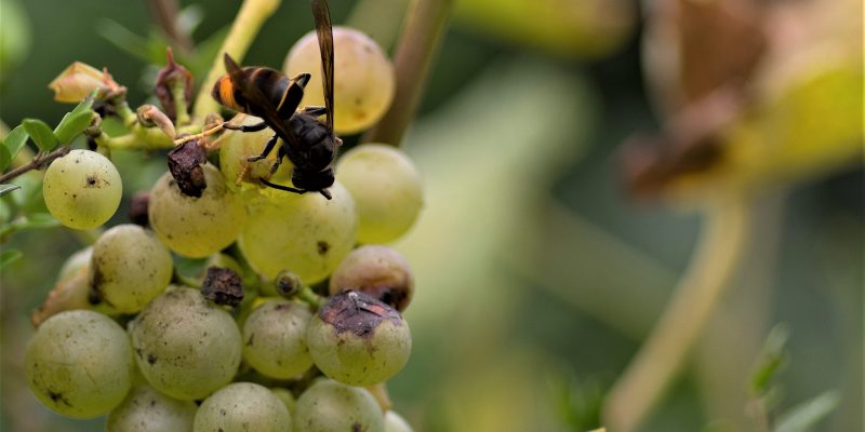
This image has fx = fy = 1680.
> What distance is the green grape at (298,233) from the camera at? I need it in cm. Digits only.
21.1
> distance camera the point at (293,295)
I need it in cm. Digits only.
20.7
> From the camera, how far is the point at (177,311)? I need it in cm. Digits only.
20.2
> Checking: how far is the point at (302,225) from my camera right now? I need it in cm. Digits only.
21.1
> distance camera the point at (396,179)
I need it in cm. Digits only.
22.6
